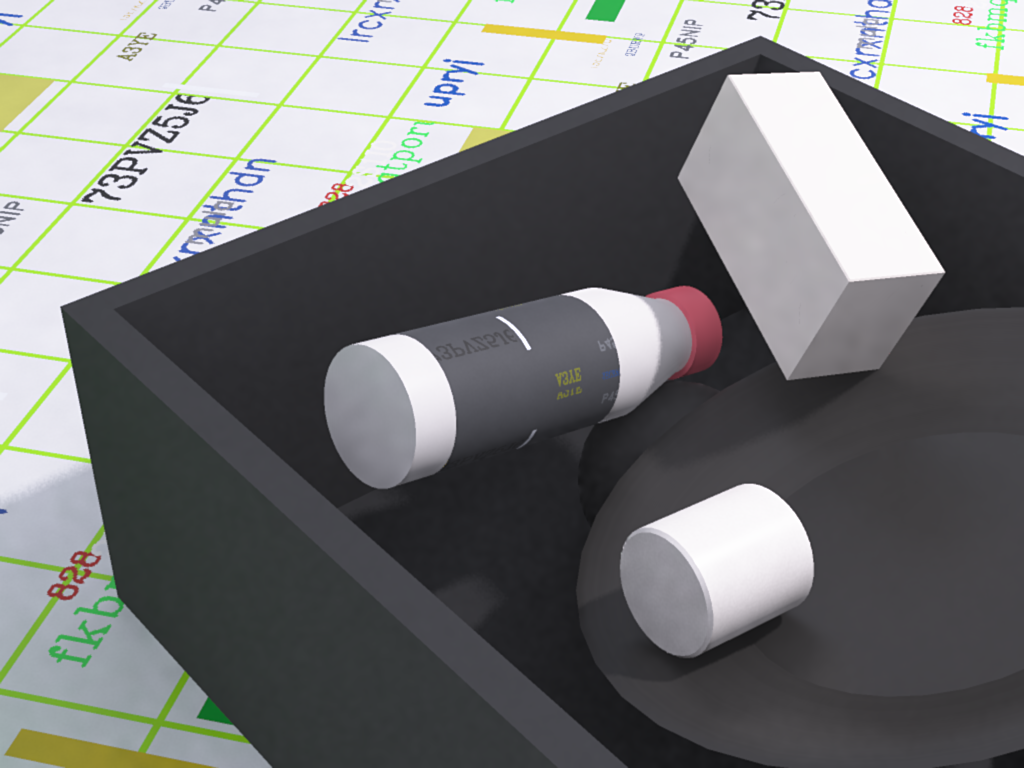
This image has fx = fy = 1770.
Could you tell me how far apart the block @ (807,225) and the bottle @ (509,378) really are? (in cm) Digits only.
10.3
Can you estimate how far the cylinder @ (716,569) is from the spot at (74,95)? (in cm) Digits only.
57.1
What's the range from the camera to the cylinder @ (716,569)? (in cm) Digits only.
47.1
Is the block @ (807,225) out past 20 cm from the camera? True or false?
true
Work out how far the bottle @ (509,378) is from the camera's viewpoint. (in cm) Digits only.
52.5
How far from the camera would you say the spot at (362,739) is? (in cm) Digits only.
47.6
